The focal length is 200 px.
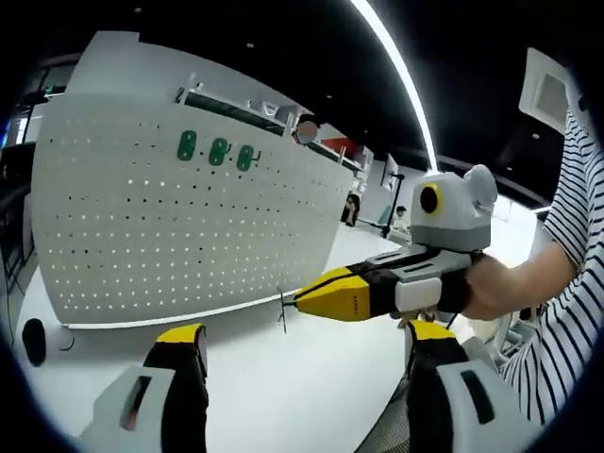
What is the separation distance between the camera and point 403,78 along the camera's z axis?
5.327ft

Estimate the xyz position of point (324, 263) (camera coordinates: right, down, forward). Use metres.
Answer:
(0.063, 0.096, 0.608)

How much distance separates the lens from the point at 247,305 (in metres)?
0.432

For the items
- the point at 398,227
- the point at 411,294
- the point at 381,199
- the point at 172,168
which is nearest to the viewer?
the point at 411,294

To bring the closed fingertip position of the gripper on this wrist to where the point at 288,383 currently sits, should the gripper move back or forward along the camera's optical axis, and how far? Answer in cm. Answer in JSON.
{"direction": "forward", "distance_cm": 13.2}

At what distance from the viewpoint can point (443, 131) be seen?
2820 millimetres

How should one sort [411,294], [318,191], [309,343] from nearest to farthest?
1. [411,294]
2. [309,343]
3. [318,191]

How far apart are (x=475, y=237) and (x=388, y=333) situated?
17.13 inches

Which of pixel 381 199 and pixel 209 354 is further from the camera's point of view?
pixel 381 199

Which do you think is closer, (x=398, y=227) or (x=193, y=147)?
(x=193, y=147)

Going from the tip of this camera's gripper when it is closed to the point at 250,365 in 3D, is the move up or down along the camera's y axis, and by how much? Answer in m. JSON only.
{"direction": "down", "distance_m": 0.173}

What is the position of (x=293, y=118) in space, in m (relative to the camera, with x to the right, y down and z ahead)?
(-0.149, -1.589, 2.463)

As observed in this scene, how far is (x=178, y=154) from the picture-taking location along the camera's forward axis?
0.744 ft

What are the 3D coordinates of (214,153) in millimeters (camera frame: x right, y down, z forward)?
(-135, -121, 266)

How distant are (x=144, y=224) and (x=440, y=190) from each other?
35.2 cm

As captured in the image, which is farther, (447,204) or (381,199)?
(381,199)

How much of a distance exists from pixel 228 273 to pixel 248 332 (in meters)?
0.126

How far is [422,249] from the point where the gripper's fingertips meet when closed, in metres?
0.116

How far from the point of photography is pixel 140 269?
9.12 inches

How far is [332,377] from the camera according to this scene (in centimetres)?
28.8

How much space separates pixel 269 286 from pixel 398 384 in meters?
0.370

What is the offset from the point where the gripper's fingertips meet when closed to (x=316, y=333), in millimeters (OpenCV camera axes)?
(31, 172, 277)

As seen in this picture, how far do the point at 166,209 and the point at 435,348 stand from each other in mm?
328

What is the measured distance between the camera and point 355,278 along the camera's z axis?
129mm

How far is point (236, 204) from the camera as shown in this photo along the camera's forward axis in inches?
12.95

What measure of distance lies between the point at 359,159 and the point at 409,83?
2.705 meters

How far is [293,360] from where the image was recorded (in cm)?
31.1
